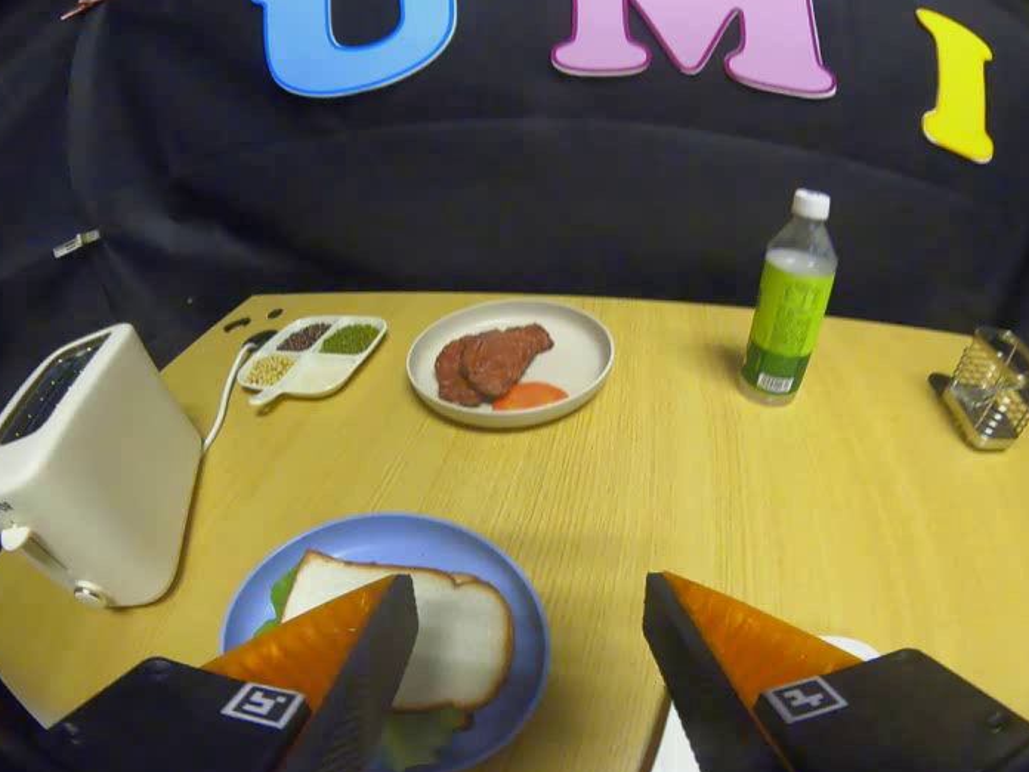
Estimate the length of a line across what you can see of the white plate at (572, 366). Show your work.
True span ≈ 21.0 cm
Opposite edges: (407, 363), (611, 363)
Apparent span = 611 − 407 = 204 px
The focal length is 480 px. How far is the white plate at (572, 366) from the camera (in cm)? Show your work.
Distance from the camera = focal length × true span / apparent span = 480 × 21.0 / 204 = 49.4 cm
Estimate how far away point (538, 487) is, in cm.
37.2
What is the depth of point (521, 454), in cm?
40.3
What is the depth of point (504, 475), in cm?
38.4
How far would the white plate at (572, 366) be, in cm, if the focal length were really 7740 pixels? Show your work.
Distance from the camera = focal length × true span / apparent span = 7740 × 21.0 / 204 = 796.8 cm
